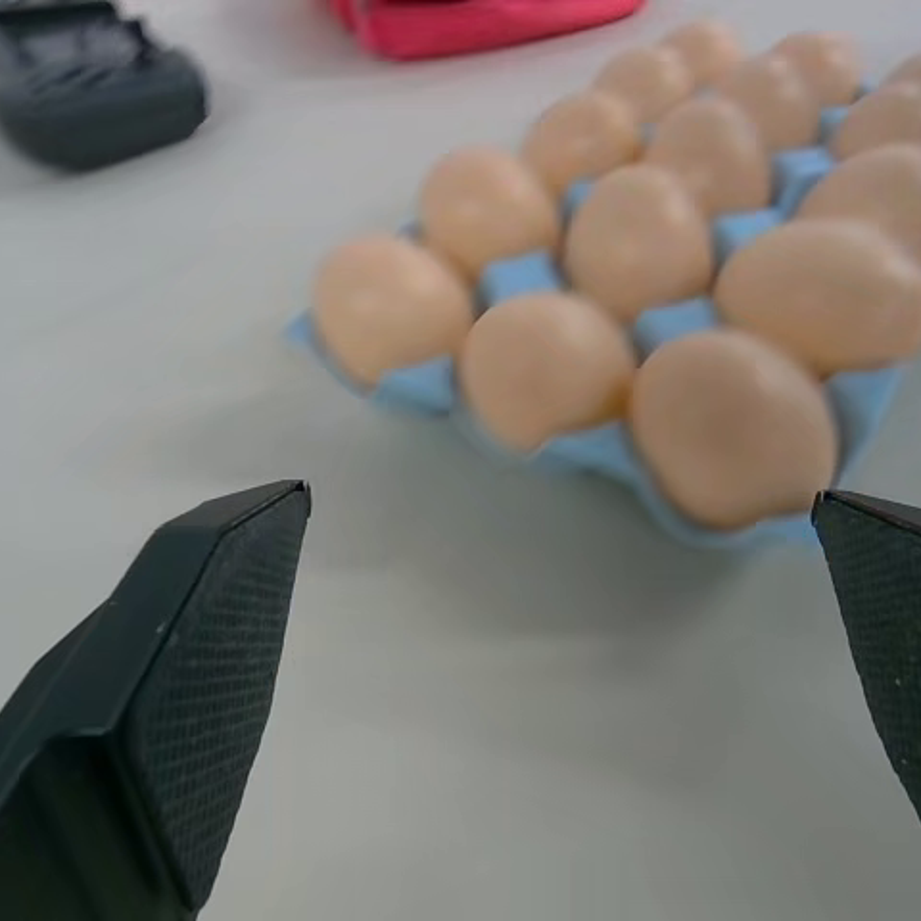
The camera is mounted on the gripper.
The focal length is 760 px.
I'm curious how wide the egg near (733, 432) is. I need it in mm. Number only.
37

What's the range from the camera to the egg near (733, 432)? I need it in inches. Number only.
5.6

